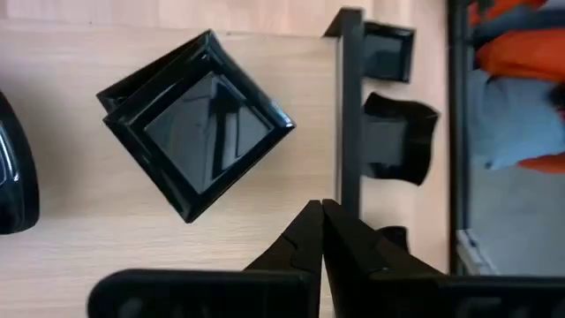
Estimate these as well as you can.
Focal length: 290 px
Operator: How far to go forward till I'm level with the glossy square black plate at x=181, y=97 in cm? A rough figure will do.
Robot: 5 cm
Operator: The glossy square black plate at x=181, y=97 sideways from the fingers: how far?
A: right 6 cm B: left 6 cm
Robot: B
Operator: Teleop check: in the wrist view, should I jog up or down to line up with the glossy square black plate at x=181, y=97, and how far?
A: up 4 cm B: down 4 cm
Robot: A
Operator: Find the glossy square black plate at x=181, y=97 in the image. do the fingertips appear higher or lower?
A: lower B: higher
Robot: A
